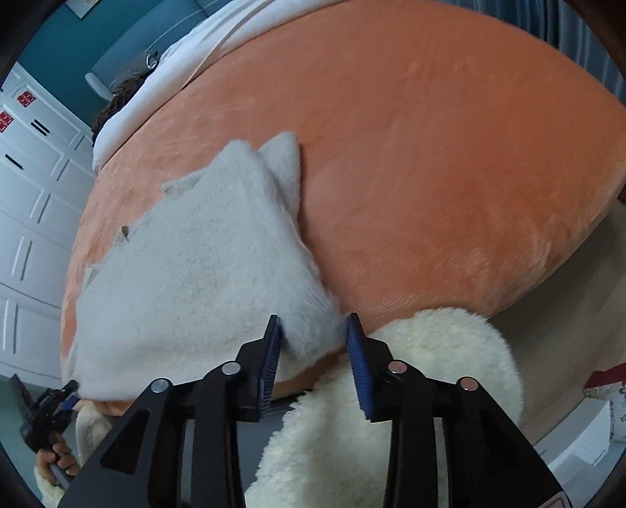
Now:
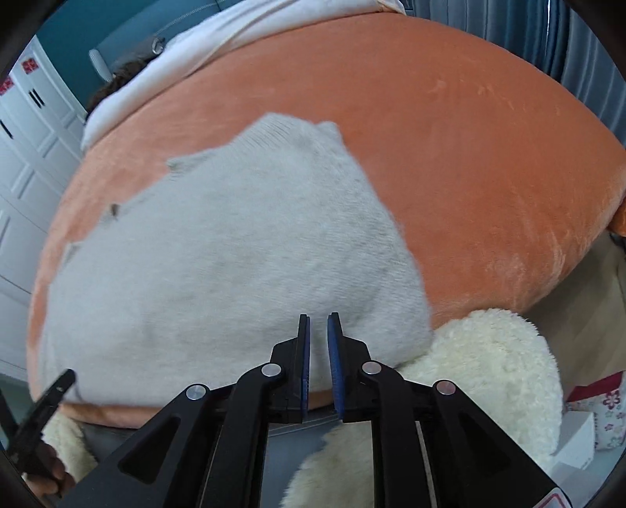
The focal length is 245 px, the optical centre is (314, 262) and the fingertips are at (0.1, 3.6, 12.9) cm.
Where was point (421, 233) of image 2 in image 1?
[364, 236]
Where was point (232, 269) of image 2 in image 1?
[208, 284]
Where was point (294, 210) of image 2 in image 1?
[247, 237]
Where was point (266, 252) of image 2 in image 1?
[230, 271]
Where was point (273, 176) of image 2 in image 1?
[231, 207]
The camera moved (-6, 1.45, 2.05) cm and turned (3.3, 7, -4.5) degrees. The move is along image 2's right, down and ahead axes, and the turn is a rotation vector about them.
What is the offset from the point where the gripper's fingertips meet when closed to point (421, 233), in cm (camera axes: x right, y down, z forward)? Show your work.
In image 1: (364, 236)
Lens distortion: too large to triangulate
Estimated depth ≈ 16.6 cm
Right of the camera ≈ 7.8 cm
Down from the camera ≈ -2.2 cm
From the fingertips = (right, down, depth) - fingertips = (7.8, -2.2, 16.6) - (0.1, 3.6, 12.9) = (7.7, -5.8, 3.7) cm
Between the fingers? no
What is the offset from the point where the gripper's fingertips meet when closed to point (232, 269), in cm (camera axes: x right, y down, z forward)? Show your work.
In image 1: (208, 284)
Lens distortion: too large to triangulate
Estimated depth ≈ 15.7 cm
Right of the camera ≈ -5.5 cm
Down from the camera ≈ 0.4 cm
From the fingertips = (right, down, depth) - fingertips = (-5.5, 0.4, 15.7) - (0.1, 3.6, 12.9) = (-5.6, -3.2, 2.8) cm
Between the fingers? no
